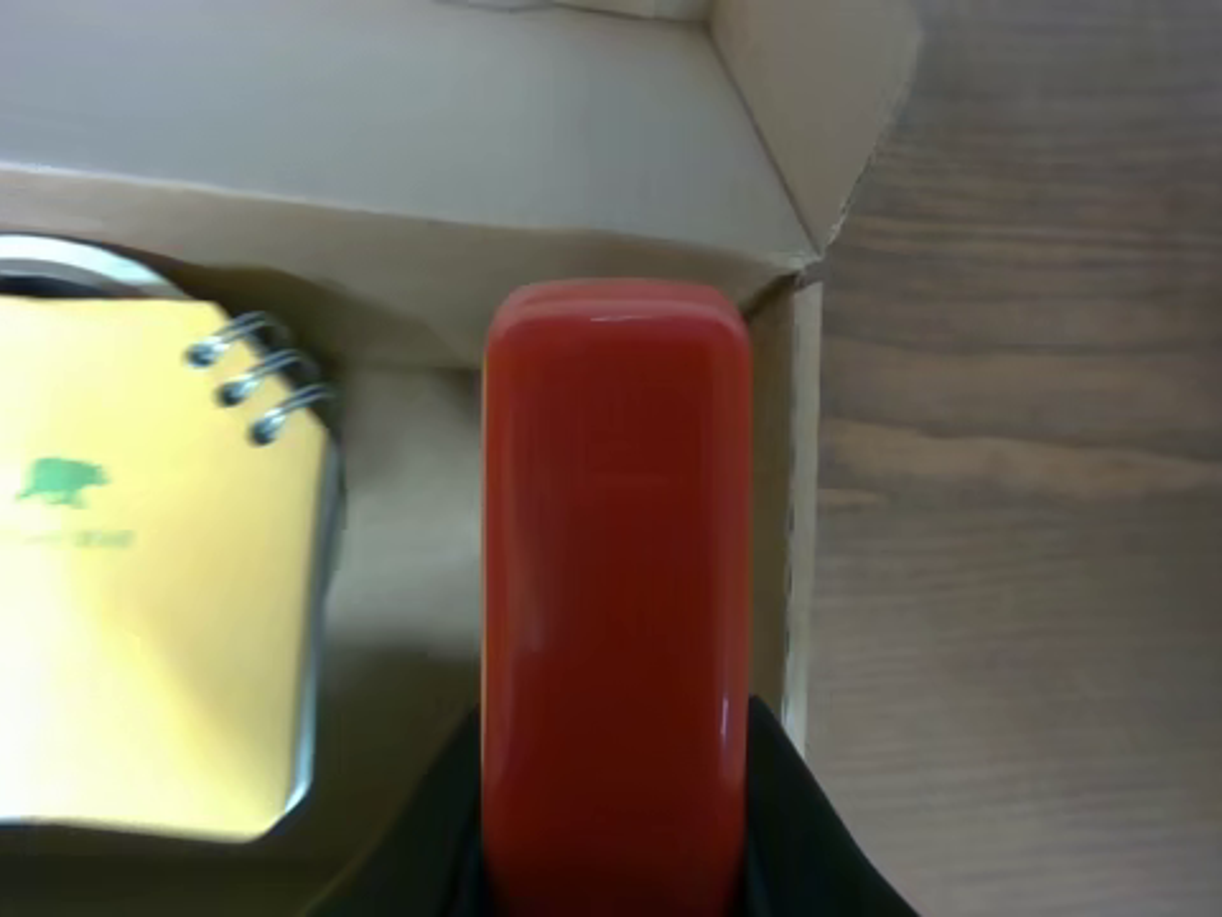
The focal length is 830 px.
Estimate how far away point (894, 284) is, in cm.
25.2
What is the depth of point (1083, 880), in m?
0.241
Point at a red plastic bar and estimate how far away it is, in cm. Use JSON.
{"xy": [617, 368], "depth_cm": 6.4}
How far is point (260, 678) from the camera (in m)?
0.118
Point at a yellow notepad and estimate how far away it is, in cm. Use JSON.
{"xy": [49, 571], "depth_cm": 12.0}
